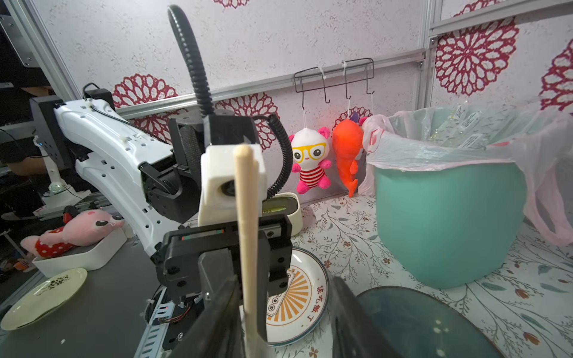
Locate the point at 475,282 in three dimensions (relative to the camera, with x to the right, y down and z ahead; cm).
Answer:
(35.1, 18.3, 36.5)

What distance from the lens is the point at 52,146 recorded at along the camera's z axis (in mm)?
288

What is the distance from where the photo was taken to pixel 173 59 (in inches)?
21.42

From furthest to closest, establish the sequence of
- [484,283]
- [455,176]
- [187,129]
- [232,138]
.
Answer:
[484,283], [455,176], [187,129], [232,138]

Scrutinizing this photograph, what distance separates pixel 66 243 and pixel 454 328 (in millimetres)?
899

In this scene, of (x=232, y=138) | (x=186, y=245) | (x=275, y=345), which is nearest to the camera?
(x=232, y=138)

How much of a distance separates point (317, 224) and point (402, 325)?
0.289 m

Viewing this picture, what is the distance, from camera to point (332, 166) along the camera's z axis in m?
0.659

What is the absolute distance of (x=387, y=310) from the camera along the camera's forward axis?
33.5cm

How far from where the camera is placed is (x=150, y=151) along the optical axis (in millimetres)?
262

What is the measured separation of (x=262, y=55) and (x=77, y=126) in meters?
0.455

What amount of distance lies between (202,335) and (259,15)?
655 mm

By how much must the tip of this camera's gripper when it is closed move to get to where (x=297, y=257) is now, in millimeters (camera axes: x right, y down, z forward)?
(30, 130, 375)

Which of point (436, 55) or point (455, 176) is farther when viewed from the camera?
point (436, 55)

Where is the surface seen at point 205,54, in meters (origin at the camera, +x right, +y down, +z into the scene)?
(-0.216, -0.310, 0.551)

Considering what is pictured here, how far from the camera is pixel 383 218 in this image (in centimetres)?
42.9

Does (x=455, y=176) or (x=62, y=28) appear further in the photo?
(x=62, y=28)

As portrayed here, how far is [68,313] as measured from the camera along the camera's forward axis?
1.509ft

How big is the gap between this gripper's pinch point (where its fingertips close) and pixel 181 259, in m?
0.077

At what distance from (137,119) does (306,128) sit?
0.494m

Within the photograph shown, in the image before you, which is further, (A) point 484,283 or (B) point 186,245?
(A) point 484,283

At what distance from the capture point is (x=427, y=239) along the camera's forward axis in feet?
1.091

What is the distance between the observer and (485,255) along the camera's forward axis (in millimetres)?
332

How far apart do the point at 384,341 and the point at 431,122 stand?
49.1cm

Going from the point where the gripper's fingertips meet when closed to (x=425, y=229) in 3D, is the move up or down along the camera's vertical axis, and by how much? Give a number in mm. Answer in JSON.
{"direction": "down", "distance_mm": 33}

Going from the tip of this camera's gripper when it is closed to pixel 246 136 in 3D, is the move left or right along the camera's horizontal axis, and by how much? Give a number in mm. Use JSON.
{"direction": "left", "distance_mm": 22}

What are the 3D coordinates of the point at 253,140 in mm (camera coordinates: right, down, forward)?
(-17, -18, 110)
